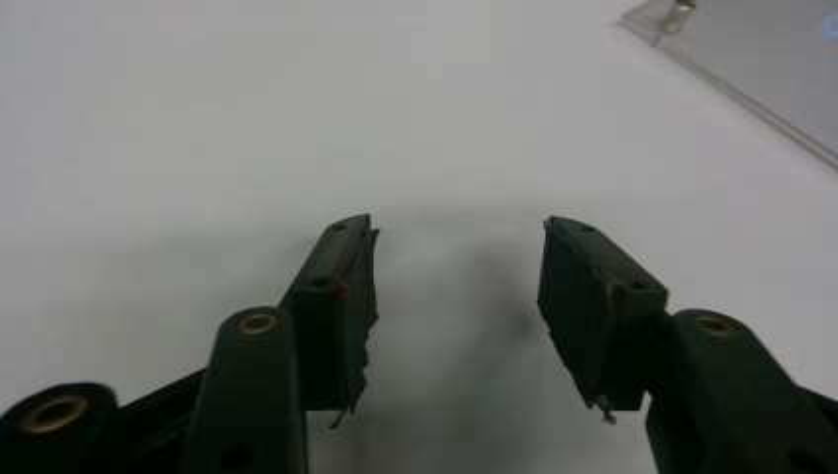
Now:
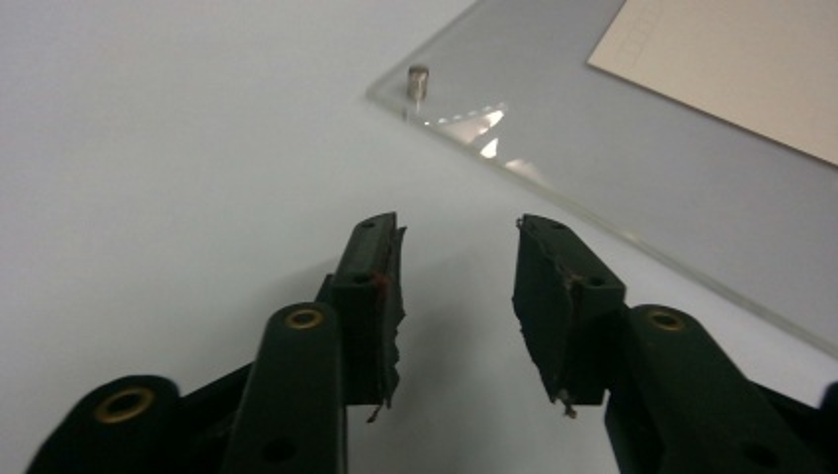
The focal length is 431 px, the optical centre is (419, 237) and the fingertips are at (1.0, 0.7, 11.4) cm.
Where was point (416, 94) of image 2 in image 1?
[671, 27]
